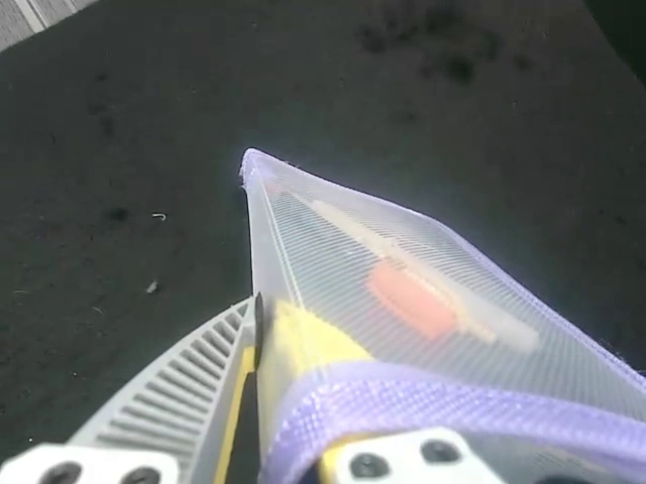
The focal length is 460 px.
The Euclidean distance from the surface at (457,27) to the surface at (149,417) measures 31.7 centimetres.
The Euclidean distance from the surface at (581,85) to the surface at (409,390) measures 30.5 centimetres.
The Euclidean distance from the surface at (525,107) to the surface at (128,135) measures 25.8 centimetres.
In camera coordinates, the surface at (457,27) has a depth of 31.6 centimetres.
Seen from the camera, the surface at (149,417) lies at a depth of 8.8 centimetres.
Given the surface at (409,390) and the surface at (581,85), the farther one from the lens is the surface at (581,85).
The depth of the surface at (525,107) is 30.7 centimetres.
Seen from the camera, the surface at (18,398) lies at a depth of 25.2 centimetres.
